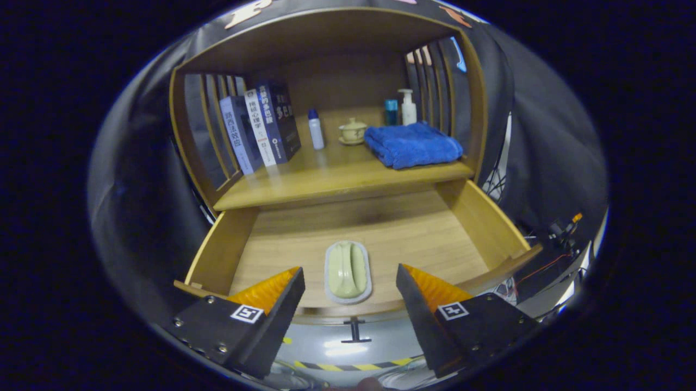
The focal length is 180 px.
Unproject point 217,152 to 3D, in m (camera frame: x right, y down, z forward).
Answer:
(-0.302, -0.131, 0.302)

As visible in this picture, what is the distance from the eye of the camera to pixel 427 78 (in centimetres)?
32.3

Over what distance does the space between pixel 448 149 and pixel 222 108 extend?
0.525 metres

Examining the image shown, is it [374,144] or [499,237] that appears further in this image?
[374,144]

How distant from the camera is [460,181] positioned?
0.323m

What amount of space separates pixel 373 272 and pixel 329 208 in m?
0.221

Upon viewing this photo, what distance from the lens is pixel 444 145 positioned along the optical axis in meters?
0.303

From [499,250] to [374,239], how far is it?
246 mm

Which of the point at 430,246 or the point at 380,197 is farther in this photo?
the point at 380,197

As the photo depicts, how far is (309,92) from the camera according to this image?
17.67 inches

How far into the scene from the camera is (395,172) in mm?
316

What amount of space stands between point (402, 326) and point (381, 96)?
2.237 ft

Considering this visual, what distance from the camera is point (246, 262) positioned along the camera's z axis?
0.307m

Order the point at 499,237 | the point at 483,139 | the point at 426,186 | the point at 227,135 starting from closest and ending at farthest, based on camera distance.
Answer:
the point at 499,237, the point at 483,139, the point at 227,135, the point at 426,186

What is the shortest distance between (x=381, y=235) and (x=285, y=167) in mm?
291

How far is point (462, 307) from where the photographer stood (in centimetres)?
6.2

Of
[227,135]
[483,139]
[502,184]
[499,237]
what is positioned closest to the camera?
[499,237]

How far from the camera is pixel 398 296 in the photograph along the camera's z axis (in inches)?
9.38

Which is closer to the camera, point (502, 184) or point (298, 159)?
point (298, 159)

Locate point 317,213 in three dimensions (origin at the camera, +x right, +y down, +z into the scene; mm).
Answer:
(-85, 30, 432)

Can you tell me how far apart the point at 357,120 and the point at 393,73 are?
239mm

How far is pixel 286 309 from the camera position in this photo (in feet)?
0.289

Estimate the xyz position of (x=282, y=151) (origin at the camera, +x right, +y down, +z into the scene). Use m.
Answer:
(-0.177, -0.150, 0.414)
